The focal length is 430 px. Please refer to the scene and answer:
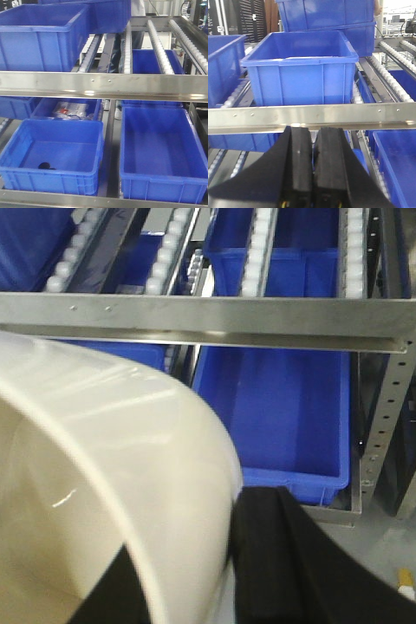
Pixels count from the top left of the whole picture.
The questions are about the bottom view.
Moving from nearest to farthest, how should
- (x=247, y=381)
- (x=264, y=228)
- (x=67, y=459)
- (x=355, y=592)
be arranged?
(x=355, y=592), (x=67, y=459), (x=264, y=228), (x=247, y=381)

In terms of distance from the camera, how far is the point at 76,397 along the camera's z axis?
0.287 feet

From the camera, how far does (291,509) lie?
10.0 centimetres

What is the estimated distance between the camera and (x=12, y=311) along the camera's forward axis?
2.018 feet

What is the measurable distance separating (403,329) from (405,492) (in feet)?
1.908

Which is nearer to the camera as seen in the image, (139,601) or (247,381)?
(139,601)

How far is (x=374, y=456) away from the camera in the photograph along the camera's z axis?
37.20 inches

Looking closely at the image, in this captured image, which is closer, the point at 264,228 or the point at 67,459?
the point at 67,459

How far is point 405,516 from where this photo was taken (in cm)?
107.0

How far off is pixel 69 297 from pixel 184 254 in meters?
0.240

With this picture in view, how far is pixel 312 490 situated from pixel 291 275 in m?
0.500

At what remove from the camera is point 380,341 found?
0.568 metres

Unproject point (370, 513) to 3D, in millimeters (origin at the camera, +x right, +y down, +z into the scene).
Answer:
(420, 252, 1114)

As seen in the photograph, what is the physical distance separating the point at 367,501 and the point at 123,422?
1106mm

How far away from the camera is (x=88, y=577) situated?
0.539 ft

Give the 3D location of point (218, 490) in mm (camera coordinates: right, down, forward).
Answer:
(2, 18, 103)

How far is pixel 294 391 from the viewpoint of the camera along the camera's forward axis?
1.076m
